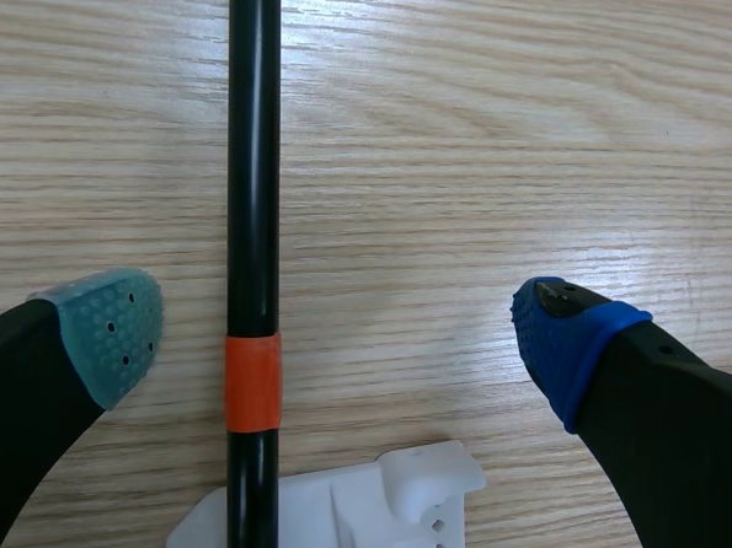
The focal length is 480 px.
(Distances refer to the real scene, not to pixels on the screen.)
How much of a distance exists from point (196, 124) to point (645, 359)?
0.116 meters

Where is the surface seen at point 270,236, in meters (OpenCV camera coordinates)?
(-0.021, -0.008, 0.108)

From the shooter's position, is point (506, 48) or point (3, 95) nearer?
point (3, 95)

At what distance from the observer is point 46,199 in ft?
0.395

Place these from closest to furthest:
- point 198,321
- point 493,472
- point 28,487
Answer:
point 28,487, point 198,321, point 493,472

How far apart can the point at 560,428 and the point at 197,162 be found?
5.70 inches

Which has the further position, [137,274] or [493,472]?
[493,472]

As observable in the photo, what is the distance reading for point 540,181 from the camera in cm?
15.4

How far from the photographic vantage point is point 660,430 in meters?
0.073

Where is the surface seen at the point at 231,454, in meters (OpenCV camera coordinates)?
(-0.030, 0.041, 0.109)

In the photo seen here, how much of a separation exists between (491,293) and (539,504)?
79 mm

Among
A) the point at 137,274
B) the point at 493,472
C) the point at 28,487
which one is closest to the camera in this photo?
the point at 28,487

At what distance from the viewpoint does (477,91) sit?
146mm

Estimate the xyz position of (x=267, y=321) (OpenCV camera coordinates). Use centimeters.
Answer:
(-2.2, 1.1, 10.9)

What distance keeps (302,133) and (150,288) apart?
0.188 ft

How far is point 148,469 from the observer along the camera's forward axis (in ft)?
0.435

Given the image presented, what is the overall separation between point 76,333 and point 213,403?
5.4 centimetres

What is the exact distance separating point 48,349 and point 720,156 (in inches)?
8.40

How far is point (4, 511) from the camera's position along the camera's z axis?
0.080 metres

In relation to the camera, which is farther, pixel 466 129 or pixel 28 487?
pixel 466 129

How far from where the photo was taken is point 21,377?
0.259ft

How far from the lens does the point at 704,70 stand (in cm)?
16.6

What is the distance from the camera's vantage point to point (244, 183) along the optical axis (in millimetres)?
106
